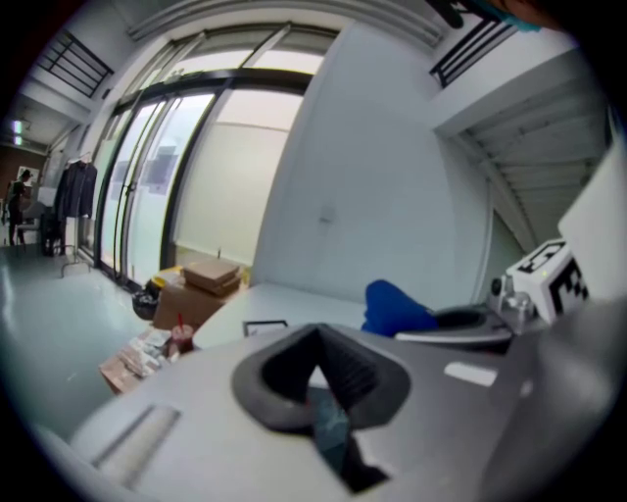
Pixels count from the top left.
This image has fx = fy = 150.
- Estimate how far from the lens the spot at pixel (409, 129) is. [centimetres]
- 87.4 centimetres
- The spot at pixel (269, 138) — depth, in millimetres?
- 1089 millimetres
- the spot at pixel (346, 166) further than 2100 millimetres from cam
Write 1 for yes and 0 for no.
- 0
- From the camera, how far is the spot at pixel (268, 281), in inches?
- 34.5 inches
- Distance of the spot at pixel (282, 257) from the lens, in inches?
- 34.5 inches
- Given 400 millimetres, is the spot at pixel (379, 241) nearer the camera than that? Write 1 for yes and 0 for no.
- 0
